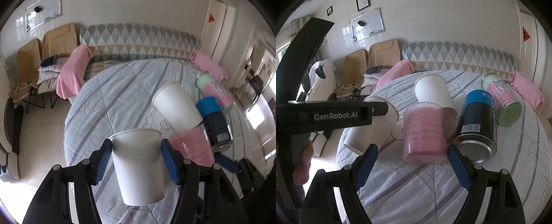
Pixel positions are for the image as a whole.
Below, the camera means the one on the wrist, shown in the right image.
So how far away from us is the pink translucent cup at x=424, y=134 in this picture? Reply in plain English. Answer: The pink translucent cup at x=424, y=134 sits 0.117m from the camera.
So how far away from us is the striped tablecloth at x=414, y=186 in this picture? Reply in plain English. Answer: The striped tablecloth at x=414, y=186 sits 0.119m from the camera.
So how far away from us is the spot at pixel x=395, y=47 in this picture? Reply in plain English. Answer: The spot at pixel x=395, y=47 sits 1.175m from the camera.
So how far away from us is the black-and-blue can at x=477, y=127 in this picture? Reply in plain English. Answer: The black-and-blue can at x=477, y=127 sits 0.103m from the camera.
So how far away from us is the spot at pixel x=396, y=136 in this picture? Reply in plain English. Answer: The spot at pixel x=396, y=136 sits 0.186m from the camera.
So how far away from us is the spot at pixel x=373, y=77 in this picture? Reply in plain English. Answer: The spot at pixel x=373, y=77 sits 1.172m from the camera.
